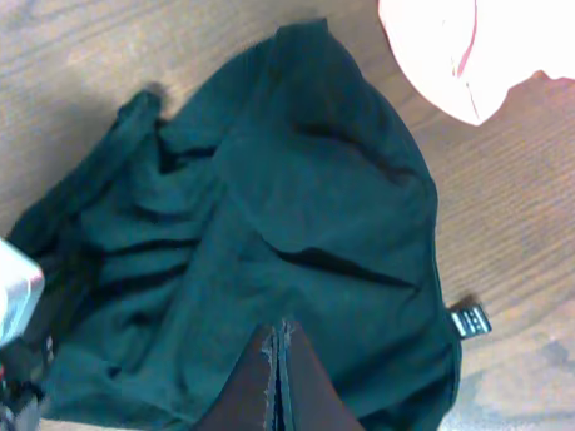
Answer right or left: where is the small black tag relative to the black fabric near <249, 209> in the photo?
right
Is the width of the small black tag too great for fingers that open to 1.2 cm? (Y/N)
Y
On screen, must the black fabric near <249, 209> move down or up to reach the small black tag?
down
